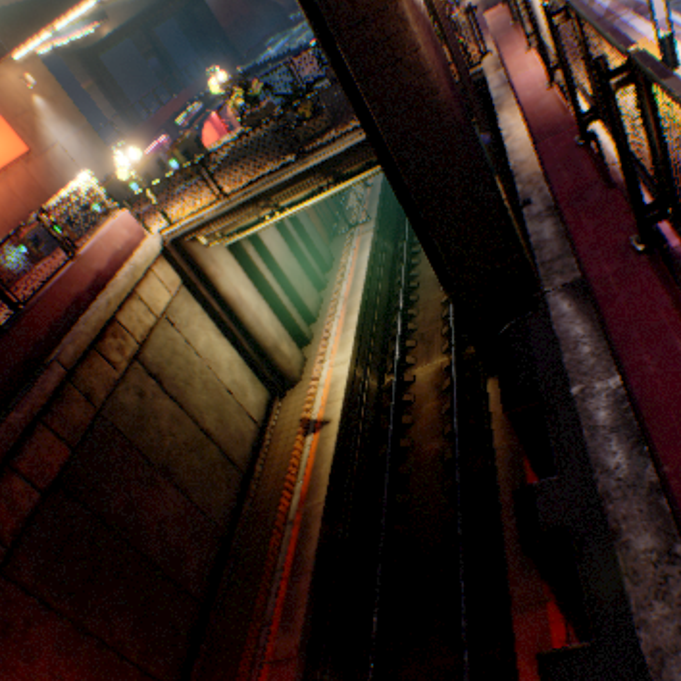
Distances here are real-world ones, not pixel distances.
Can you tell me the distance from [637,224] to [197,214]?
48.1ft

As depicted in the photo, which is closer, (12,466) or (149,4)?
(12,466)

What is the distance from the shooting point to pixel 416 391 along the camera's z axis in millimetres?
18986

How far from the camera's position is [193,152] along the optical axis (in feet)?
73.7

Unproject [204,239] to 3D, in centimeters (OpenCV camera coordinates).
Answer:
(-366, -268, 1784)

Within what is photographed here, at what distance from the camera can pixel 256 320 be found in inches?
770

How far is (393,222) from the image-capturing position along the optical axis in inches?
1215

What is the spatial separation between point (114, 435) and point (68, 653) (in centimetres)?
449

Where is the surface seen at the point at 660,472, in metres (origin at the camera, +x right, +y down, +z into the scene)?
(1.55, 0.64, 2.79)

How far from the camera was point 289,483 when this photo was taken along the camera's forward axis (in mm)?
16491

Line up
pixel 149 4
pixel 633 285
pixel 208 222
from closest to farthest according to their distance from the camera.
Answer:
pixel 633 285
pixel 208 222
pixel 149 4

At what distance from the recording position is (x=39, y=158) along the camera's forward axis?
27596 millimetres

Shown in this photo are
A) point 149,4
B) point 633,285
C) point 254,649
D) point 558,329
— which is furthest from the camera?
point 149,4

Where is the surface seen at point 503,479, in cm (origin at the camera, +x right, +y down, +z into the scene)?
(350, 302, 1266)

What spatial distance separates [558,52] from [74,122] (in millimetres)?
29381

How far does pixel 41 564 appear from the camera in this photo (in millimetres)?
11091

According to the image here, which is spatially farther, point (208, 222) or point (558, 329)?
point (208, 222)

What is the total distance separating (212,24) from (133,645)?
84.7 m

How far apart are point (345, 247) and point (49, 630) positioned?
20.4 meters

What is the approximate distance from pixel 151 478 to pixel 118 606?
9.79 feet

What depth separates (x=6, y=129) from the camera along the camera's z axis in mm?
26336

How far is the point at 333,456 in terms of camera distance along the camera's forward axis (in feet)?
54.2

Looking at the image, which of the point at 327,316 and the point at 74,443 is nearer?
the point at 74,443
